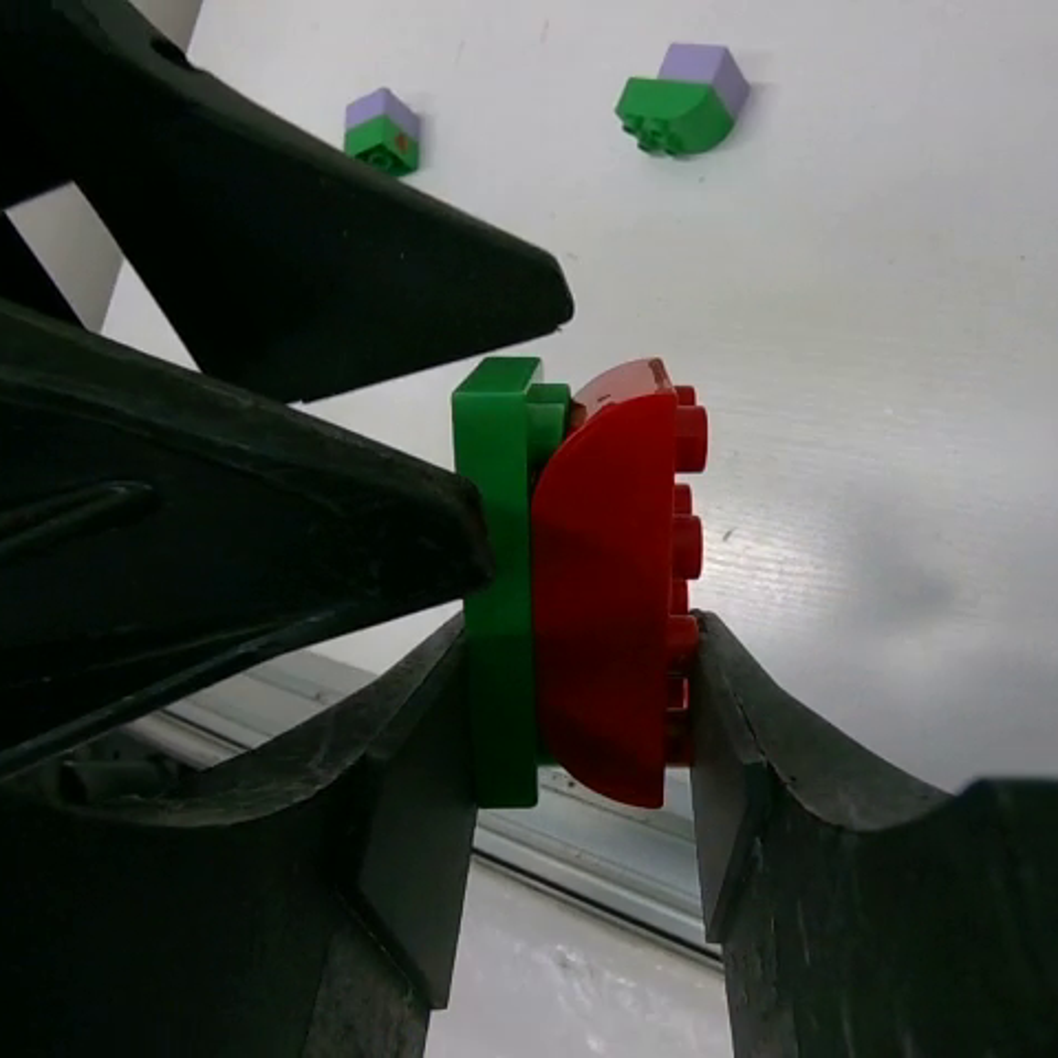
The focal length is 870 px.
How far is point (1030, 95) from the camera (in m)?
0.356
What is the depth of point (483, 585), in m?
0.102
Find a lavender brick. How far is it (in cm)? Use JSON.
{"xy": [706, 65], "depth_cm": 39.9}
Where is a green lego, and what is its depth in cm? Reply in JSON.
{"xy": [673, 115], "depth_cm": 40.3}
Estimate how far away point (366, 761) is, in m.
0.083
